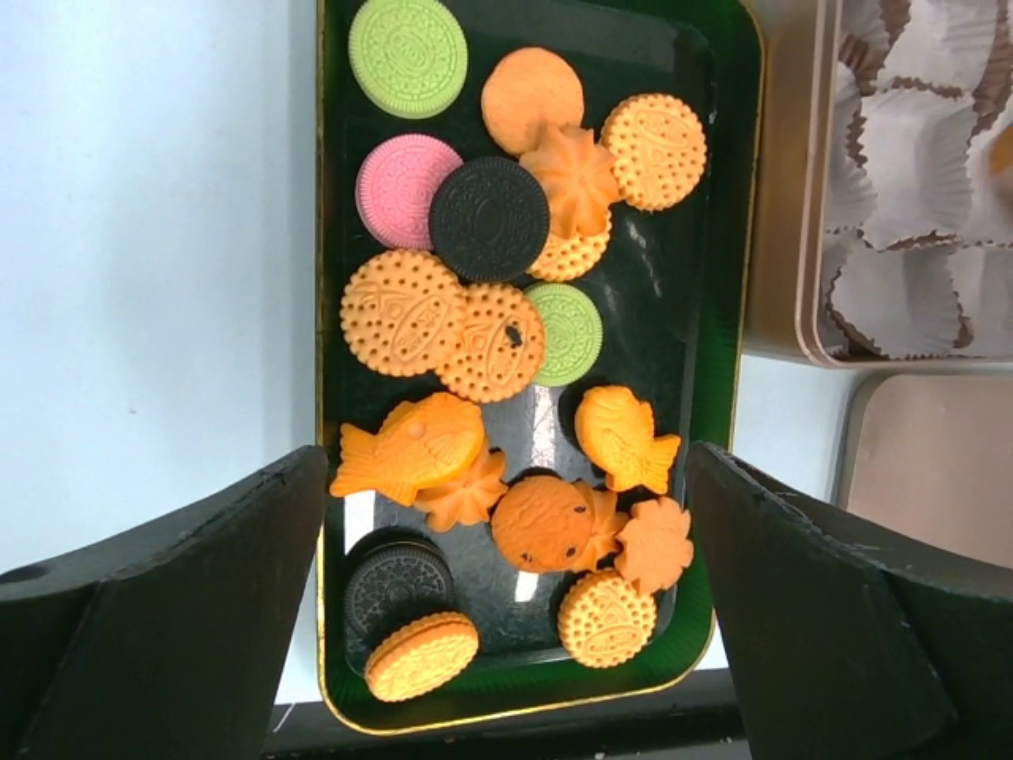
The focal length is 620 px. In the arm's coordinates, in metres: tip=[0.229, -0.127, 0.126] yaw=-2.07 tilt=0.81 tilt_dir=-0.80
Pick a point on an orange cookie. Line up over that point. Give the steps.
Orange cookie: pixel (532, 91)
Spot straight below the gripper: (433, 401)
Error right in the picture ~ 0.043 m
Error up in the picture ~ 0.122 m
Picture right, in the arm's axes = (cos(yaw), sin(yaw)) = (cos(-2.07), sin(-2.07)) = (-0.479, -0.878)
Picture up, in the arm's axes = (-sin(yaw), cos(yaw)) = (0.878, -0.479)
Move = error right * picture right + error up * picture up = 0.043 * (-0.479, -0.878) + 0.122 * (0.878, -0.479) = (0.087, -0.096) m
Target = tip + move = (0.229, -0.127) + (0.087, -0.096) = (0.316, -0.223) m
Length of the move = sqrt(0.087**2 + (-0.096)**2) = 0.130 m
Lined up already (within 0.02 m)? 0.130 >= 0.02, so no
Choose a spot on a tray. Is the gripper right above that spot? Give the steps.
Tray: pixel (667, 284)
Spot straight below the gripper: (433, 401)
Error right in the picture ~ 0.112 m
Error up in the picture ~ 0.047 m
Picture right, in the arm's axes = (cos(yaw), sin(yaw)) = (cos(-2.07), sin(-2.07)) = (-0.479, -0.878)
Picture up, in the arm's axes = (-sin(yaw), cos(yaw)) = (0.878, -0.479)
Move = error right * picture right + error up * picture up = 0.112 * (-0.479, -0.878) + 0.047 * (0.878, -0.479) = (-0.012, -0.121) m
Target = tip + move = (0.229, -0.127) + (-0.012, -0.121) = (0.217, -0.248) m
Length of the move = sqrt((-0.012)**2 + (-0.121)**2) = 0.122 m
Lined up (within 0.02 m)? 0.122 >= 0.02, so no
